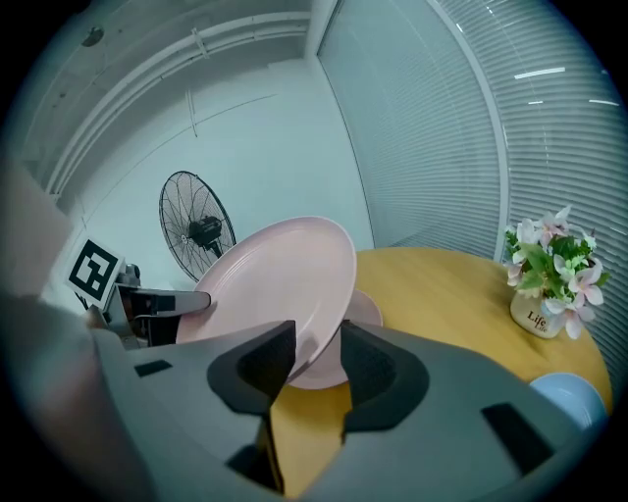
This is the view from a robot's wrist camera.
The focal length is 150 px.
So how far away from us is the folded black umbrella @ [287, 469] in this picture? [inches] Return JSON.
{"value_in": null}

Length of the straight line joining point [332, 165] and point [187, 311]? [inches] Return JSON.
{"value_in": 54.6}

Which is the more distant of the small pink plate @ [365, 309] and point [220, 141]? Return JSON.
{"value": "point [220, 141]"}

